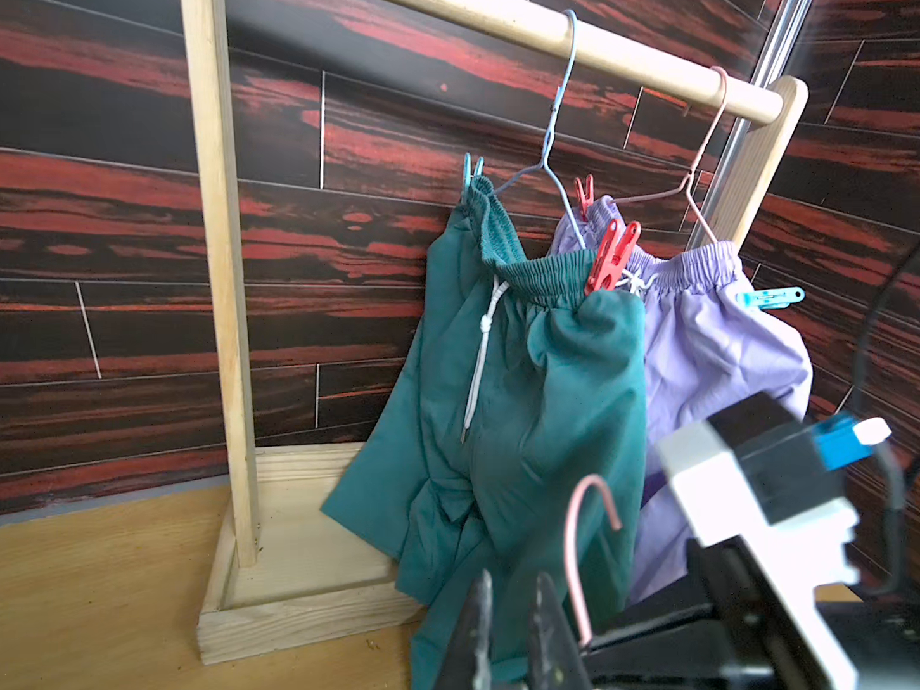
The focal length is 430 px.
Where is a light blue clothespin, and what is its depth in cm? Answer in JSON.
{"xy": [775, 297], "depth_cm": 38.9}
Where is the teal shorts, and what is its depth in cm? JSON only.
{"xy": [459, 505], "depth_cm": 49.6}
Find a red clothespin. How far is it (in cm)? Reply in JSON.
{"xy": [619, 239], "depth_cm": 30.4}
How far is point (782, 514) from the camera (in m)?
0.14
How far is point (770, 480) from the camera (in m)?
0.14
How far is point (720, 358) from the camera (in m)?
0.39
